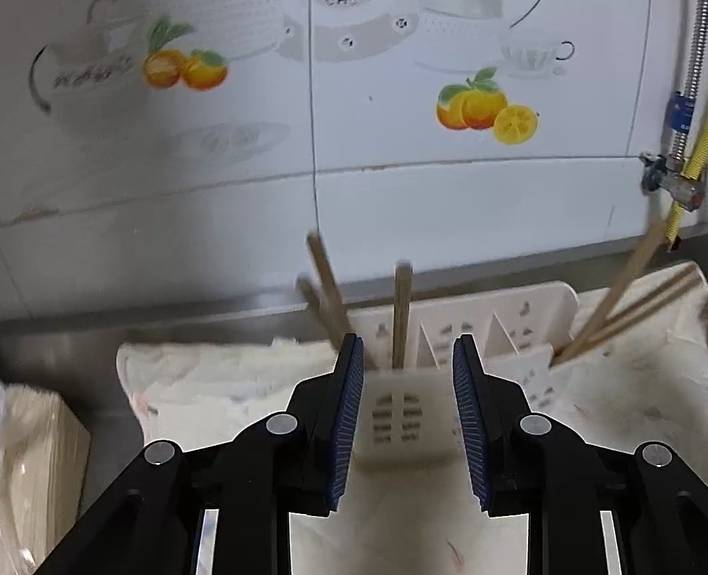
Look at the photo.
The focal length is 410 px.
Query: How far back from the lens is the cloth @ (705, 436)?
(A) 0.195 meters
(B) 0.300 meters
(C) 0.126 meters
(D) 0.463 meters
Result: B
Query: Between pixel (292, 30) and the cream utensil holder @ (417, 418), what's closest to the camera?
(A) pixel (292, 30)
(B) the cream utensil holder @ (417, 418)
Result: A
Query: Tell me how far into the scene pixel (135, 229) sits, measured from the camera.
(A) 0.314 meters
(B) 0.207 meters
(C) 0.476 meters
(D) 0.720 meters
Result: A
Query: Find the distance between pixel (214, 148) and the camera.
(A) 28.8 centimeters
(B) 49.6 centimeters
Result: A
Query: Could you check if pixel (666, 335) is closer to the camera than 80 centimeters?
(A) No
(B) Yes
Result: B
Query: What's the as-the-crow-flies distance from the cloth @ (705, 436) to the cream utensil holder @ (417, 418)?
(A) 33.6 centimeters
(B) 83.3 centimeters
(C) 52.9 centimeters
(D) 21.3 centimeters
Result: A
